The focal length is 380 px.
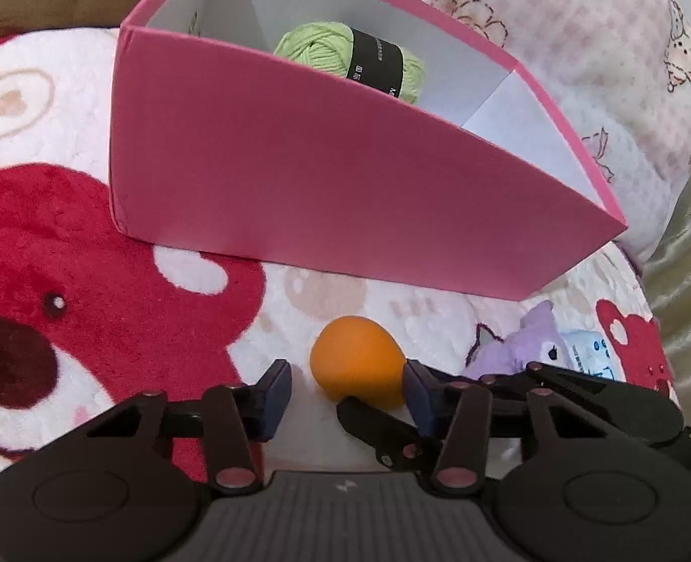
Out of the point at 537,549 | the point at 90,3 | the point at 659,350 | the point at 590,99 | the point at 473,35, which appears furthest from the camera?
the point at 659,350

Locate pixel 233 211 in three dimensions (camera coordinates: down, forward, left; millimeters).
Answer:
(-29, 154, 48)

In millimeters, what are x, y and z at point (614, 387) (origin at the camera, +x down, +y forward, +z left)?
(50, 141, -128)

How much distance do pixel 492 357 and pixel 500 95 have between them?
0.847 feet

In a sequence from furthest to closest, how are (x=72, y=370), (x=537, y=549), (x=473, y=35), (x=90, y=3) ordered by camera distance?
(x=473, y=35)
(x=90, y=3)
(x=72, y=370)
(x=537, y=549)

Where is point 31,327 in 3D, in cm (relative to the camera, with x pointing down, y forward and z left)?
(1.9, 11.6, 13.1)

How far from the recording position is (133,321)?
144 mm

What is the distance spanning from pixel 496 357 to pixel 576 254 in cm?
9.1

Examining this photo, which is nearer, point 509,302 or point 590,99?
point 509,302

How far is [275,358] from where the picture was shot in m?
0.169

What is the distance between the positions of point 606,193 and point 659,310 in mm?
691

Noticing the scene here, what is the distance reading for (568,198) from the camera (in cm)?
16.3

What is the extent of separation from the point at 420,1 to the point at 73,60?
0.272m

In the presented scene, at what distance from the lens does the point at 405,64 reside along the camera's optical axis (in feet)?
0.795

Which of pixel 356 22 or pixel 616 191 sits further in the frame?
pixel 616 191

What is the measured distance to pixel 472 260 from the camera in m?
0.208

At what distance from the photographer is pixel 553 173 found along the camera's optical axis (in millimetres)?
256

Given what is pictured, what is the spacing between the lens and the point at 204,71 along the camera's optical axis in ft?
0.309

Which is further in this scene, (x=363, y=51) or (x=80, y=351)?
(x=363, y=51)

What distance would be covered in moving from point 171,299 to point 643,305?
0.543 metres

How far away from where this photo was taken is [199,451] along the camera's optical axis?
0.129 m

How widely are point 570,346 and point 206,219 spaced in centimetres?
25.0

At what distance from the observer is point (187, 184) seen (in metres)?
0.136
